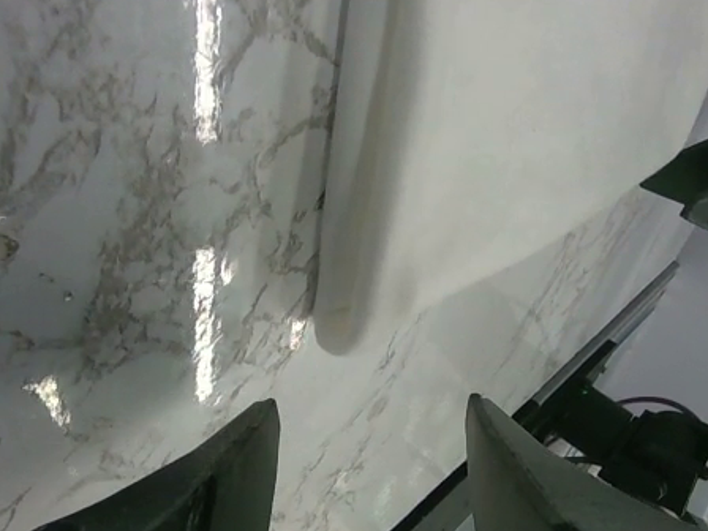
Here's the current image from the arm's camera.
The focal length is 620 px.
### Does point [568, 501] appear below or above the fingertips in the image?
below

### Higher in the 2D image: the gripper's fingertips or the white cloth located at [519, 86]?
the white cloth located at [519, 86]

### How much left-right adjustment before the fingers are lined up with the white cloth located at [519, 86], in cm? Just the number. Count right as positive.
3.8

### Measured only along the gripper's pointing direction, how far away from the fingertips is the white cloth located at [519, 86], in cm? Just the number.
6.4

